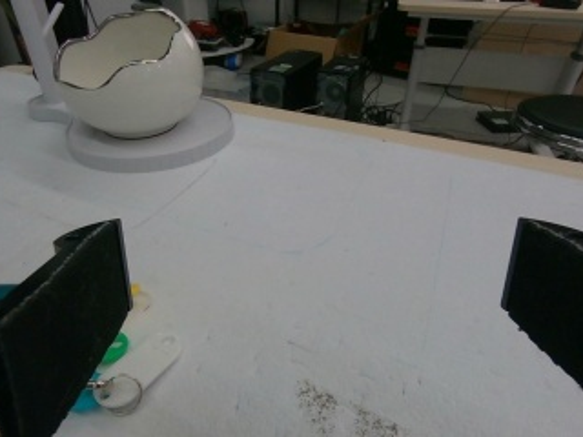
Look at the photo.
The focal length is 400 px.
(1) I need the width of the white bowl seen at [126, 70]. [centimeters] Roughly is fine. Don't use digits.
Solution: twelve centimetres
